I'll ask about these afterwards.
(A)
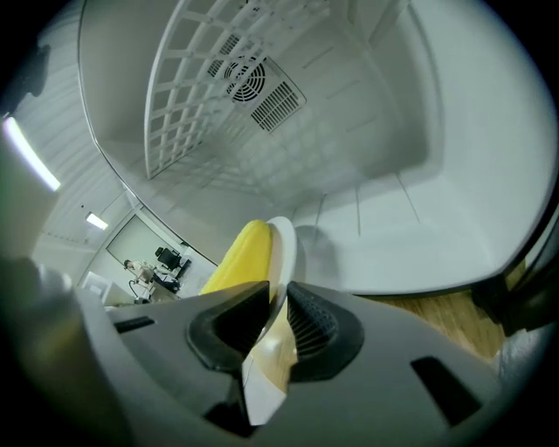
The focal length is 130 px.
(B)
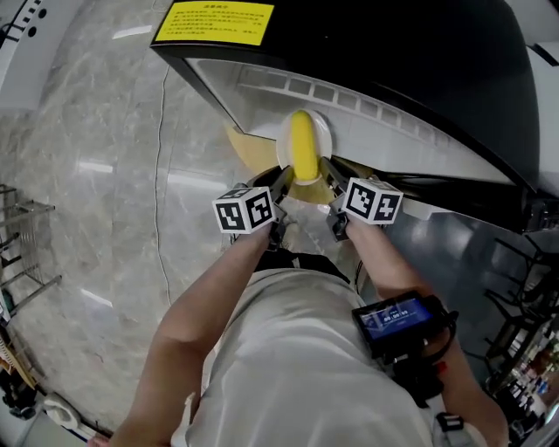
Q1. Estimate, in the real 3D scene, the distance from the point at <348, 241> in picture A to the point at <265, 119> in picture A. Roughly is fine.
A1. Around 25 cm

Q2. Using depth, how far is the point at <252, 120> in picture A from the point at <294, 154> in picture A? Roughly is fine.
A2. Around 11 cm

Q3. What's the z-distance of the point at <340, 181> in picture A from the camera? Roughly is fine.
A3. Around 23 cm

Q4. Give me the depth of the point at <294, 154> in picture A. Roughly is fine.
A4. Around 24 cm

